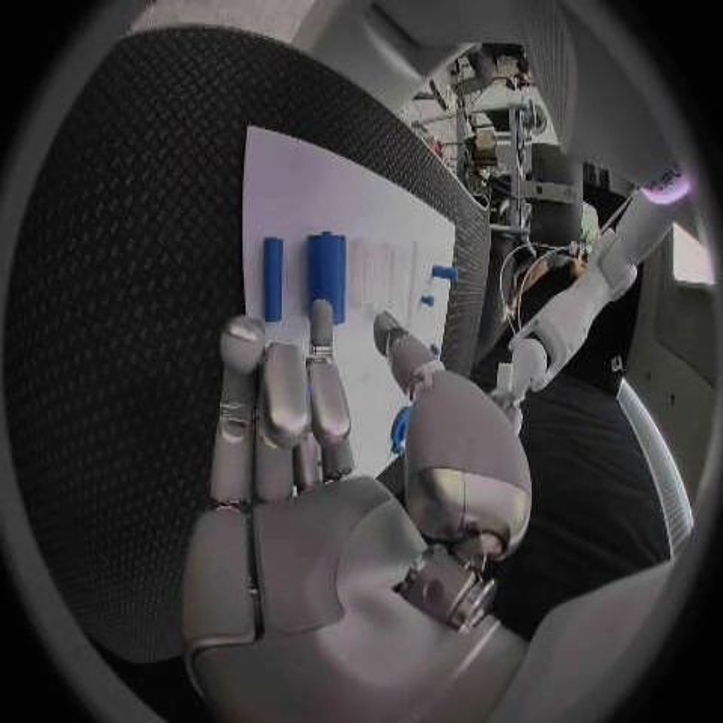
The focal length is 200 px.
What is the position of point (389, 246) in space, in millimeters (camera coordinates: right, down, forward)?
(41, -112, 232)

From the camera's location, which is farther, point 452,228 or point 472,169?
point 472,169

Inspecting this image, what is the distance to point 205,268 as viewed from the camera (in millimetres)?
115

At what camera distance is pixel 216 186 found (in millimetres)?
102

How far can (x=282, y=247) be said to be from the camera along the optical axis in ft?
0.44

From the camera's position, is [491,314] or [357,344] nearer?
[357,344]

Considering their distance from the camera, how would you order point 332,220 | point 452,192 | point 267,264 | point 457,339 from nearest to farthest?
point 267,264 < point 332,220 < point 452,192 < point 457,339

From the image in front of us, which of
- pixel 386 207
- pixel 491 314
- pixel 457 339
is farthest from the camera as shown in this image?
pixel 491 314

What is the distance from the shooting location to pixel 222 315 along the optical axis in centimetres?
13.2

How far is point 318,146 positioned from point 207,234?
11.3 cm

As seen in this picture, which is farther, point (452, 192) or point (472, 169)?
point (472, 169)

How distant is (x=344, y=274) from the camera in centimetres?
16.3

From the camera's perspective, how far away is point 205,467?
0.477 ft

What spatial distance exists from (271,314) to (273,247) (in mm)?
40

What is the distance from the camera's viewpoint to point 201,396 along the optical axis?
13.3cm

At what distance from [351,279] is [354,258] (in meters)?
0.02

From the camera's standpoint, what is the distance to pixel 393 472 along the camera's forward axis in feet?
1.40

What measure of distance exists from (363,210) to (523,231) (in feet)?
3.56

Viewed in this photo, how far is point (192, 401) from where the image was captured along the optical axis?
0.421 ft

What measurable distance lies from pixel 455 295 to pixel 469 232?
14.0 centimetres

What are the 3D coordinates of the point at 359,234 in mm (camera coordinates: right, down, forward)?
(3, -106, 197)

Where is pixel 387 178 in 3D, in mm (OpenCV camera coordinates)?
(38, -177, 206)

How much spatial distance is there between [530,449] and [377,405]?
1.41 m
